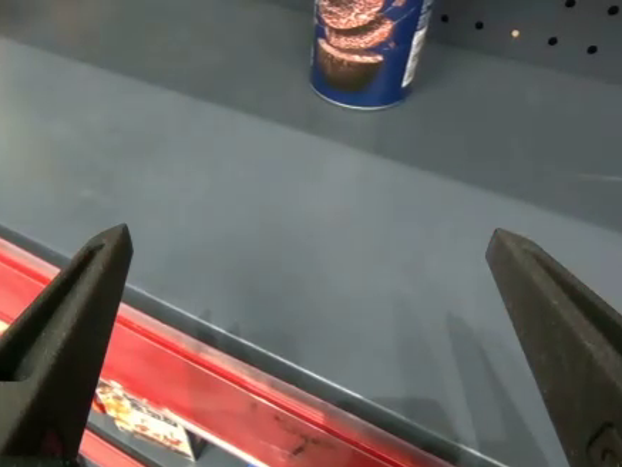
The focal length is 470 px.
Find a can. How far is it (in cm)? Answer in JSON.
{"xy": [369, 30], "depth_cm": 25.8}
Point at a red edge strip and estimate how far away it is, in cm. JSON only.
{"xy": [320, 447], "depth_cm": 17.8}
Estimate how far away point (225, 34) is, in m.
0.329
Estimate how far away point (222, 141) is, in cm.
26.8
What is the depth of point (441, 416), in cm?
18.3
